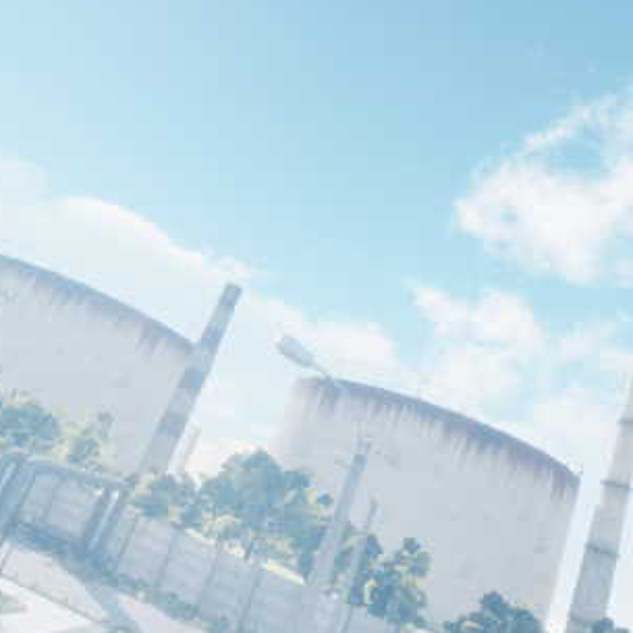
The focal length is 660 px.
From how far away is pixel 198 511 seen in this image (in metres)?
47.2

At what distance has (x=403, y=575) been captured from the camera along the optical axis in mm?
44946

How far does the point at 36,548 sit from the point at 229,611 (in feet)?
39.2

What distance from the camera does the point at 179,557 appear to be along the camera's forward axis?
1648 inches

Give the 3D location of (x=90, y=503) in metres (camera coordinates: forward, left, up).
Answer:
(43.21, 14.72, -12.03)

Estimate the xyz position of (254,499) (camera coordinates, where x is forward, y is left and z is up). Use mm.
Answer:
(43369, 4104, -11727)

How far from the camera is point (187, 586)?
41257 mm

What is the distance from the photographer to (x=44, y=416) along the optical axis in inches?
1951

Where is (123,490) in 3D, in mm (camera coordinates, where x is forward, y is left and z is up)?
(37730, 10976, -9793)

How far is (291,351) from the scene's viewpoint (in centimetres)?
1368

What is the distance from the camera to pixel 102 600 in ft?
110

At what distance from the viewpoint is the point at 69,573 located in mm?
36345

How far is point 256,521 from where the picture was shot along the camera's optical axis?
138 feet
